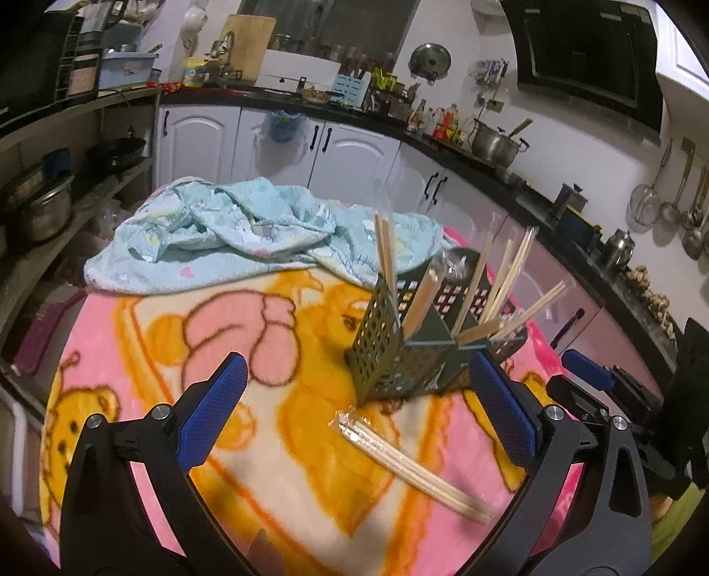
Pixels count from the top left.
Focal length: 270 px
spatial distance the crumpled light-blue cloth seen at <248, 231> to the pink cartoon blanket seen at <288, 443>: 12.5 in
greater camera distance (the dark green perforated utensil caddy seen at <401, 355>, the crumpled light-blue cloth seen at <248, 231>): the crumpled light-blue cloth
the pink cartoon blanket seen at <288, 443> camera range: 8.4 in
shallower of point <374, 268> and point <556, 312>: point <374, 268>
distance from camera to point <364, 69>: 55.7 in
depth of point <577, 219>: 22.4 in
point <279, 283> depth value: 14.7 in
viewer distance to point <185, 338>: 10.1 in
